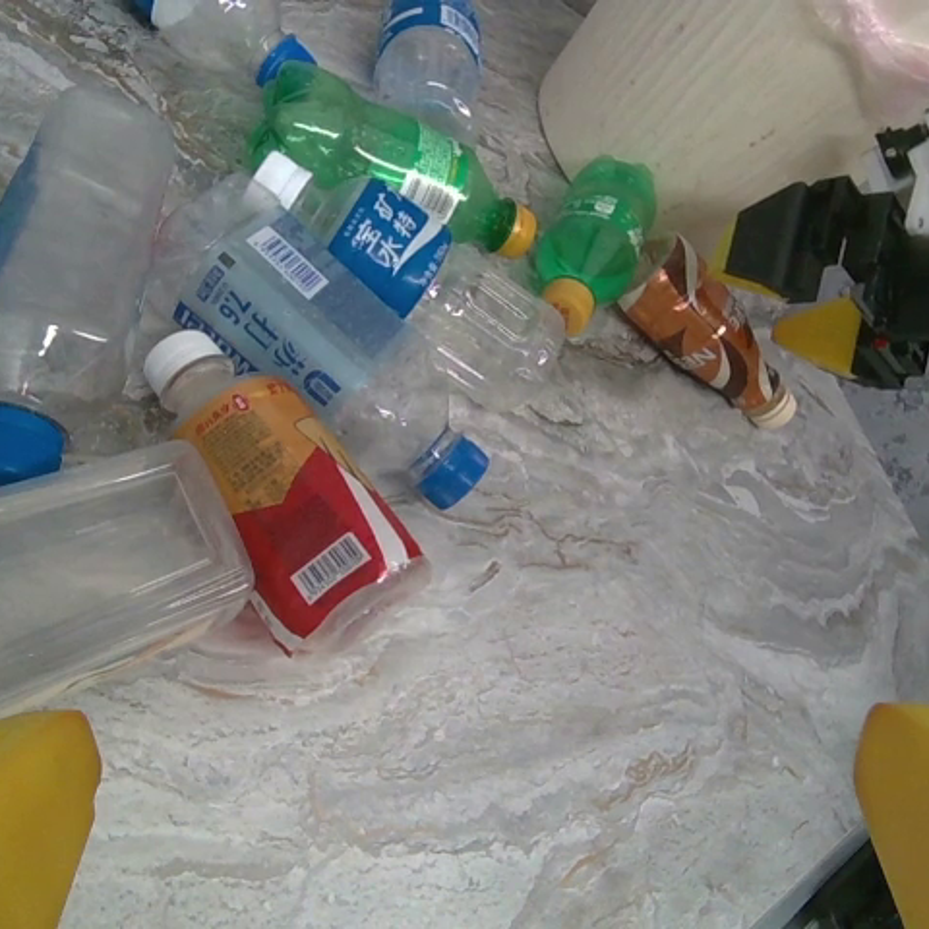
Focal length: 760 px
If you extend the line from the blue cap seen at (2,444) through the white cap seen at (287,179) beyond the white cap seen at (287,179), does it keep heading left or right horizontally?
Right
If the arm drove the camera straight at either of the blue cap seen at (2,444) or the white cap seen at (287,179) at the same speed, which would leave less time to stop before impact?
The blue cap
If the wrist camera were rolled a half turn about its viewing axis before the shot, which side of the white cap seen at (287,179) would the blue cap seen at (2,444) appear on, left or right?
Right
